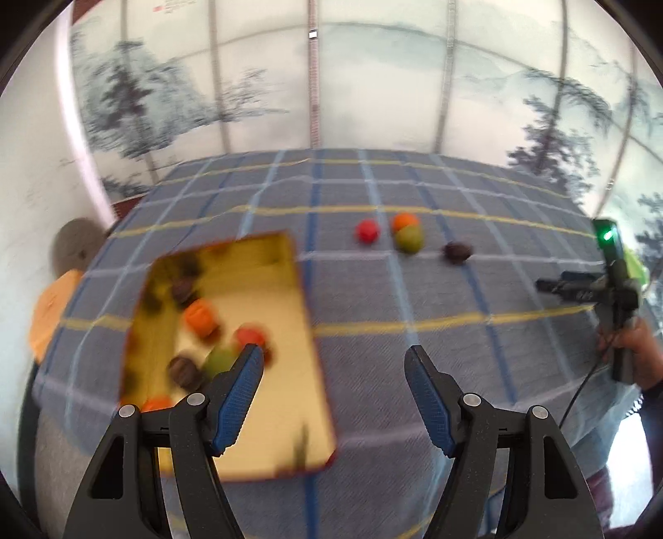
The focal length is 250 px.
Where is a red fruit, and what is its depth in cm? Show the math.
Position in the image: (368, 231)
Edges: (365, 219), (369, 244)
Span in the image = √((369 - 365)² + (244 - 219)²) = 25 px
True span ≈ 3.4 cm
Depth = focal length · true span / span in the image = 250 · 3.4 / 25 = 34.0 cm
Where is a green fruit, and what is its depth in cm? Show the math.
Position in the image: (409, 241)
Edges: (408, 225), (408, 253)
Span in the image = 253 - 225 = 28 px
True span ≈ 3.6 cm
Depth = focal length · true span / span in the image = 250 · 3.6 / 28 = 32.1 cm
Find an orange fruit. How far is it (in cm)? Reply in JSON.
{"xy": [405, 221], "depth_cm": 32.8}
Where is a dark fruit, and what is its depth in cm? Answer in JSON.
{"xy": [458, 252], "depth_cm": 30.0}
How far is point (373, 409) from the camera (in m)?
0.195
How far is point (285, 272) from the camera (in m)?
0.302
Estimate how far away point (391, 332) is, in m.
0.247
